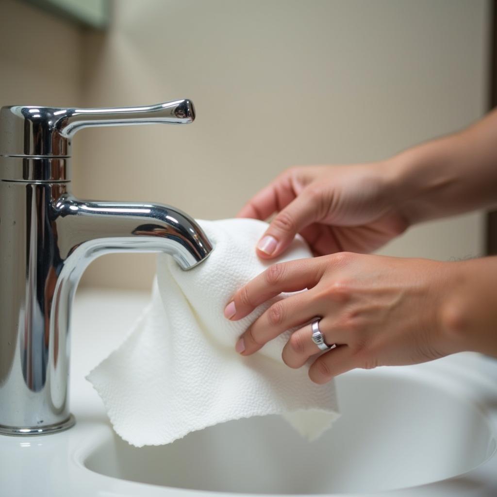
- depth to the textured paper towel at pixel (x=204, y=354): 0.64 metres
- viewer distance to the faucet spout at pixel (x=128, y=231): 0.61 metres
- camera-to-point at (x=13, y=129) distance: 0.59 metres
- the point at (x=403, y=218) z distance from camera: 0.88 metres
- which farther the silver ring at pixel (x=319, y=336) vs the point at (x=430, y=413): the point at (x=430, y=413)
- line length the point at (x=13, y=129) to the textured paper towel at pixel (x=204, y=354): 0.20 metres
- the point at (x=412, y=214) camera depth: 0.88 metres
